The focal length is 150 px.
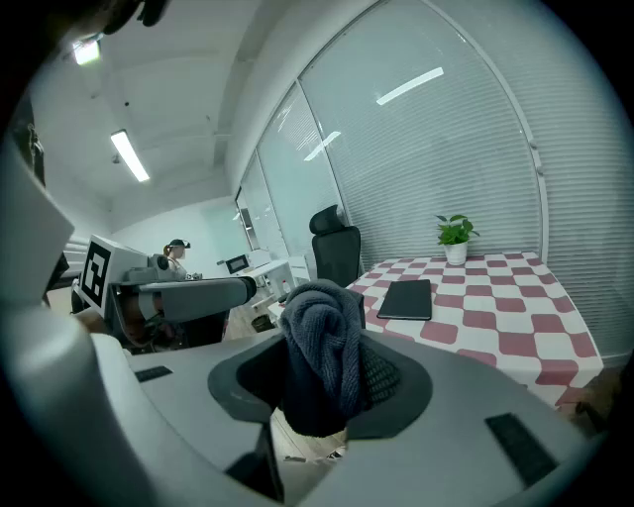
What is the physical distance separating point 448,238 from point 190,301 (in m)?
0.77

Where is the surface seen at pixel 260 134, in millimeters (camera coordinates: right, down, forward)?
(-719, -1477, 1492)

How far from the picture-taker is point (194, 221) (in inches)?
112.61

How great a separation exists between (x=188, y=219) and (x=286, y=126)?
3163 millimetres

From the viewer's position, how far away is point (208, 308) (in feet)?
0.34

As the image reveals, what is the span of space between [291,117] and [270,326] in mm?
2168

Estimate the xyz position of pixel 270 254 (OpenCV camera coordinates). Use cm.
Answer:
(-79.6, 2.7, 245.1)

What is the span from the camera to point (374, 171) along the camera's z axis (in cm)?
79.1

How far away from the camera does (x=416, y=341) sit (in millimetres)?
273

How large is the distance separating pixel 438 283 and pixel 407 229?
414 mm

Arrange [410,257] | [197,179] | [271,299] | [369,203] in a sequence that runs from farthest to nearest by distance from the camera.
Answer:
[197,179] → [271,299] → [369,203] → [410,257]

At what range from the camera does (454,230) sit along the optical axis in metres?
0.49

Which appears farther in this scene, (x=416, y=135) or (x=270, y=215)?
(x=270, y=215)

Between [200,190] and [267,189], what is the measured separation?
8.279 feet

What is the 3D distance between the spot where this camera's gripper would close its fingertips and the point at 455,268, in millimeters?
675

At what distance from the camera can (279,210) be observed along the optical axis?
176.6 cm

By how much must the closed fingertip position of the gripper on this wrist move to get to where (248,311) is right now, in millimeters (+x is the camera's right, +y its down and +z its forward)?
(-1302, 1033, 2438)

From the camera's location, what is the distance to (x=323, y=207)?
1195mm

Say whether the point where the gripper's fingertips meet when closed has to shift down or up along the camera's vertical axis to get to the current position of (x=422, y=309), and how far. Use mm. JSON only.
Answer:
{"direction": "down", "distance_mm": 101}

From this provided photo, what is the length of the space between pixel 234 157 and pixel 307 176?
230.7 centimetres

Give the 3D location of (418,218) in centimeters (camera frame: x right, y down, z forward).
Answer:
(53.3, -18.7, 69.8)

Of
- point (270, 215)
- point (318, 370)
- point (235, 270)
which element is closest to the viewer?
point (318, 370)

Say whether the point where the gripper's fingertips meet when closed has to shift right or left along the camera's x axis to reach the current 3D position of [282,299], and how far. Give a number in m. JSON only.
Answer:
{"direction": "left", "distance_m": 0.266}

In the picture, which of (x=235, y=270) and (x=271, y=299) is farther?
(x=271, y=299)

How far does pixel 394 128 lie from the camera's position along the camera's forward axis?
0.60 m

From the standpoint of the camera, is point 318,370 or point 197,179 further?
point 197,179

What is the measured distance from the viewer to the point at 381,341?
0.252 feet
